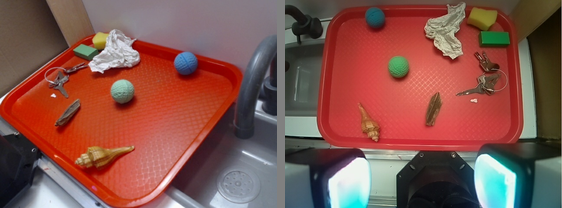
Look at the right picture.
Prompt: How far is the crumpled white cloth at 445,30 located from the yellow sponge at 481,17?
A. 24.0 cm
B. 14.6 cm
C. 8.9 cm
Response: C. 8.9 cm

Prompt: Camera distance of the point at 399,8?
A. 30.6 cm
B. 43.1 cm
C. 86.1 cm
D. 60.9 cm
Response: A. 30.6 cm

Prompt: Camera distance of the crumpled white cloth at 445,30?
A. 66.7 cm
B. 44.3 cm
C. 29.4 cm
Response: C. 29.4 cm

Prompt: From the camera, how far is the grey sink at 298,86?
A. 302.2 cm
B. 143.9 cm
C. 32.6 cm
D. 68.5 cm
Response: C. 32.6 cm

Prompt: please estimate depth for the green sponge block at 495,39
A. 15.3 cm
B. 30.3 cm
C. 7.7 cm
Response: B. 30.3 cm

